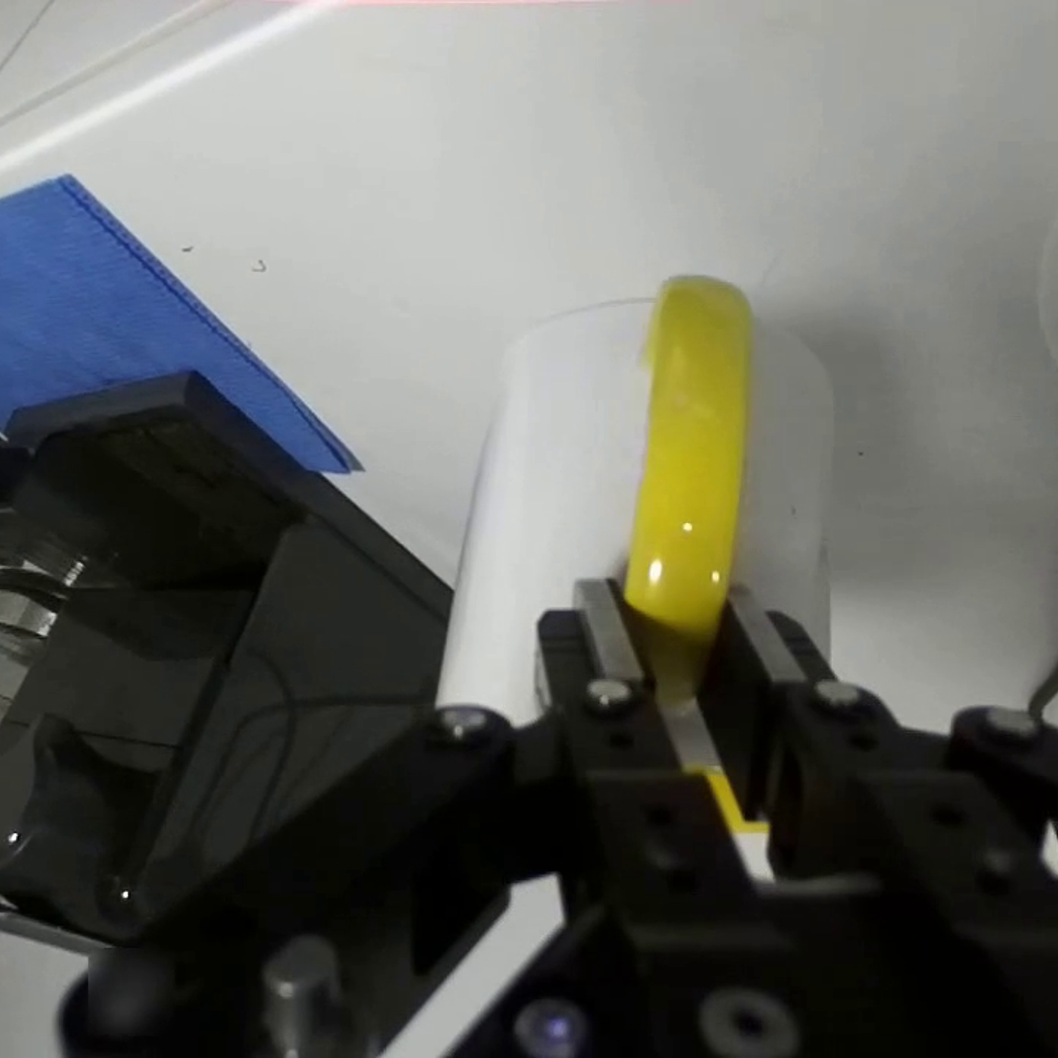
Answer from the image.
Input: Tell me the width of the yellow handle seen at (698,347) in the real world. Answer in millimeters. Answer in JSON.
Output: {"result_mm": 16}
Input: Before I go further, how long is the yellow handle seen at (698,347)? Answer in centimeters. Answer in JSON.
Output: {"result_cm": 7.1}
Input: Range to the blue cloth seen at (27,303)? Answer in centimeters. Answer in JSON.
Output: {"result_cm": 47.2}
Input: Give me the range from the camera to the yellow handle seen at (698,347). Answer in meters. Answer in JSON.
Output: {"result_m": 0.163}
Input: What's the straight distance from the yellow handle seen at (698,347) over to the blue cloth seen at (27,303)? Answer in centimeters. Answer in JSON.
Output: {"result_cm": 40.1}
